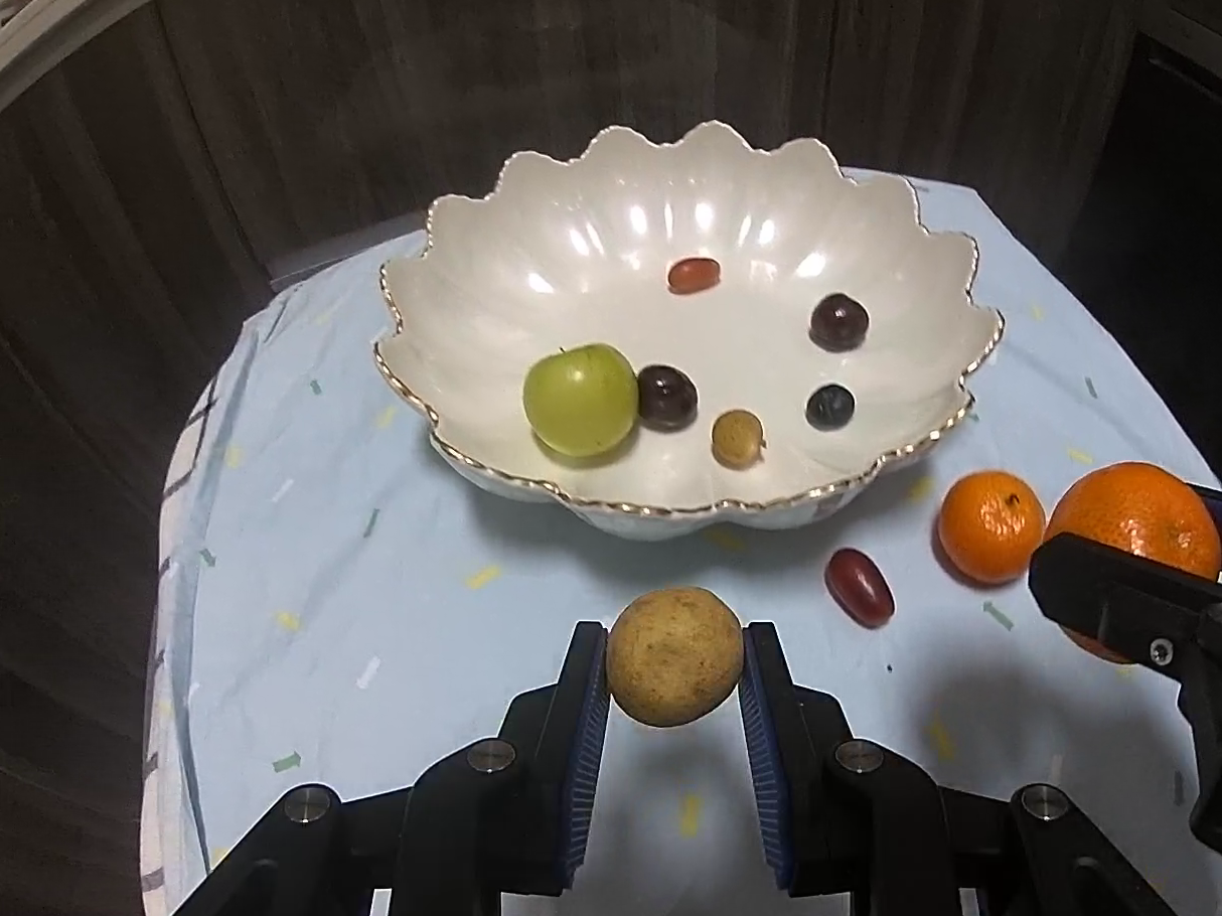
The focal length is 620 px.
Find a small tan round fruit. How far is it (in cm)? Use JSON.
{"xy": [672, 656], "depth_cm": 10.6}
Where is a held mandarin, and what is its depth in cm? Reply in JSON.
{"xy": [1135, 519], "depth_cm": 9.8}
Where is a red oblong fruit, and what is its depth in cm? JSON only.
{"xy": [860, 588], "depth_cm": 22.4}
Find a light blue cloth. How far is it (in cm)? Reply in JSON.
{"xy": [328, 604], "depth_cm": 23.1}
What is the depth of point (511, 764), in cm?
7.6
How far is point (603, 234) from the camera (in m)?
0.344
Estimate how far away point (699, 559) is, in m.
0.247
